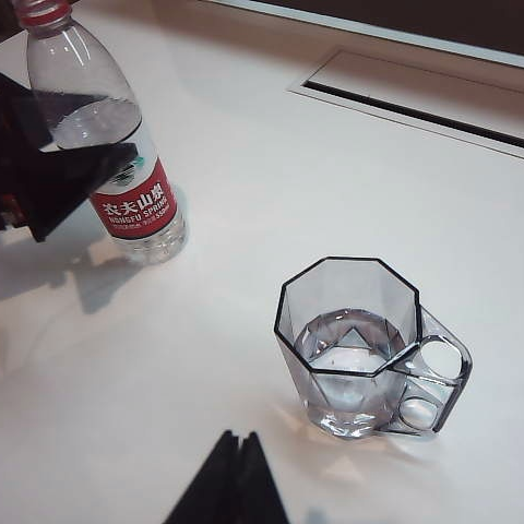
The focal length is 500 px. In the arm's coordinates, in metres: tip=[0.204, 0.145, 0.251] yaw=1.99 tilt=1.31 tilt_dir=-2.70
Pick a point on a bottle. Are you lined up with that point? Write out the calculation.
Bottle: pixel (108, 137)
Going straight down, the gripper lands: below the picture
Offset right in the picture ≈ -0.129 m
Offset up in the picture ≈ 0.258 m
Picture right, in the arm's axes = (cos(yaw), sin(yaw)) = (cos(1.99), sin(1.99)) = (-0.407, 0.913)
Picture up, in the arm's axes = (-sin(yaw), cos(yaw)) = (-0.913, -0.407)
Move = offset right × picture right + offset up × picture up = -0.129 × (-0.407, 0.913) + 0.258 × (-0.913, -0.407) = (-0.183, -0.223) m
New position = tip + move = (0.204, 0.145) + (-0.183, -0.223) = (0.021, -0.078) m
Distance to move = √((-0.183)² + (-0.223)²) = 0.288 m
Lined up (within 0.02 m)? 0.288 ≥ 0.02, so no
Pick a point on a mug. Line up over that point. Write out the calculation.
Mug: pixel (355, 350)
Going straight down, the gripper lands: below the picture
Offset right in the picture ≈ 0.037 m
Offset up in the picture ≈ 0.156 m
Picture right, in the arm's axes = (cos(yaw), sin(yaw)) = (cos(1.99), sin(1.99)) = (-0.407, 0.913)
Picture up, in the arm's axes = (-sin(yaw), cos(yaw)) = (-0.913, -0.407)
Move = offset right × picture right + offset up × picture up = 0.037 × (-0.407, 0.913) + 0.156 × (-0.913, -0.407) = (-0.157, -0.030) m
New position = tip + move = (0.204, 0.145) + (-0.157, -0.030) = (0.047, 0.115) m
Distance to move = √((-0.157)² + (-0.030)²) = 0.160 m
Lined up to begin with (within 0.02 m)? 0.160 ≥ 0.02, so no
